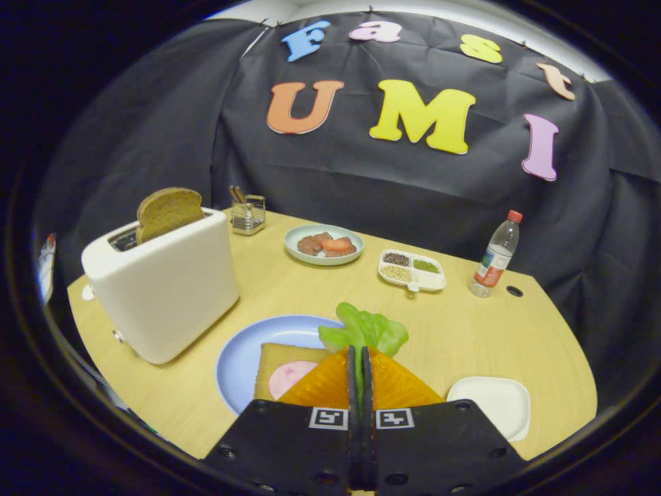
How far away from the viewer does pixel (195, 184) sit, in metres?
0.851m
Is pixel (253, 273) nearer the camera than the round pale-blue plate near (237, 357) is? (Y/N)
N
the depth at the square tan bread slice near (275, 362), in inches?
8.8in
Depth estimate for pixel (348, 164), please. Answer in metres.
0.770m
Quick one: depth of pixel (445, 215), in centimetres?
71.5cm
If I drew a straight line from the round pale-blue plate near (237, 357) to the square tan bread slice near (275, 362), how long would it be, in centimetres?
5.2cm
